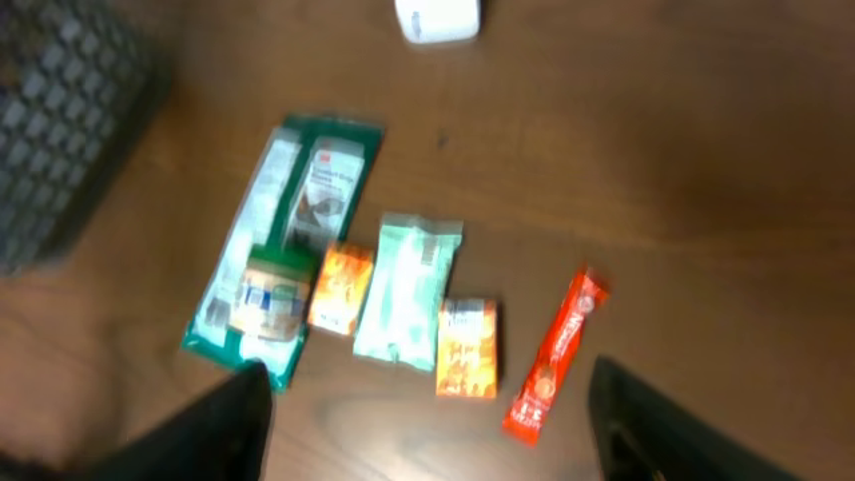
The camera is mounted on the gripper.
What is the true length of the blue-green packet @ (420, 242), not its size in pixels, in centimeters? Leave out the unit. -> 14.5
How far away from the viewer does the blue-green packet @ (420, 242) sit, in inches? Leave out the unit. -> 16.9
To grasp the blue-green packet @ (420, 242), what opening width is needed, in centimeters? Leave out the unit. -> 7.1
